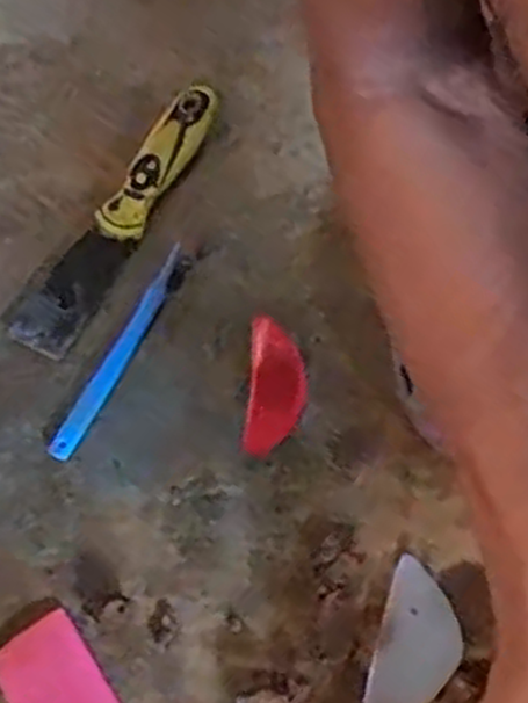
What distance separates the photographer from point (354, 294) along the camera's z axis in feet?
1.703

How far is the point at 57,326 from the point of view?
519 millimetres

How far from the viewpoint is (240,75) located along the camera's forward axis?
1.912 feet

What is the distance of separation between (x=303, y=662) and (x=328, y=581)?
41 mm

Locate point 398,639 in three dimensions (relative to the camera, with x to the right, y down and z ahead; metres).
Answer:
(0.065, 0.139, 0.438)

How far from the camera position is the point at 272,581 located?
0.454m

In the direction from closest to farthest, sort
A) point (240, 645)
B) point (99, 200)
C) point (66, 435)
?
point (240, 645), point (66, 435), point (99, 200)

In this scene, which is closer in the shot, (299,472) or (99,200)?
(299,472)

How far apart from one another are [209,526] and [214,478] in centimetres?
2.5

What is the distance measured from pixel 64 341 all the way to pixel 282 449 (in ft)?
0.450

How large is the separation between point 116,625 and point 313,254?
9.13 inches

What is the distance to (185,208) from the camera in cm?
54.9

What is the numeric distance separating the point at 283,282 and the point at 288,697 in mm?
225

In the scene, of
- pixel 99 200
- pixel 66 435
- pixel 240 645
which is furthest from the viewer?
pixel 99 200

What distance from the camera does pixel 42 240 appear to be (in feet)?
1.795

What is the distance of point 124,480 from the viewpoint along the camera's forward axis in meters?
0.483

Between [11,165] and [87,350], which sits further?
[11,165]

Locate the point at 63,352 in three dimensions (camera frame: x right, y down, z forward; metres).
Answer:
(-0.111, 0.001, 0.512)

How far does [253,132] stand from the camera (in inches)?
22.61

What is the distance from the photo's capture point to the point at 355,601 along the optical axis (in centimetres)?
44.8

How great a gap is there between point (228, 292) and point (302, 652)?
20.2 cm

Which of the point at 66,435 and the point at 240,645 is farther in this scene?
the point at 66,435

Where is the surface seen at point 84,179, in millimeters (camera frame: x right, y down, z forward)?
(-107, -102, 555)
